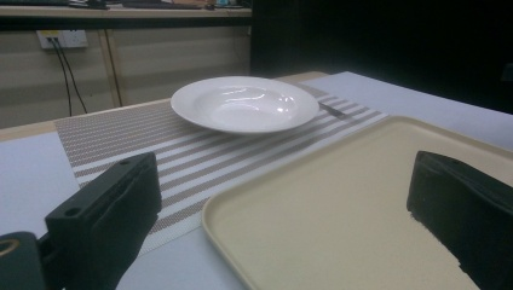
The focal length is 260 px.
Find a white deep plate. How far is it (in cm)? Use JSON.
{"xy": [241, 105], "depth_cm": 43.4}
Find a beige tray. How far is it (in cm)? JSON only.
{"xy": [312, 228], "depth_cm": 22.1}
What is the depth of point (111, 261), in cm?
6.5
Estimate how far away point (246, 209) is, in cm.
23.6
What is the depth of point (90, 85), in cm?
126.6
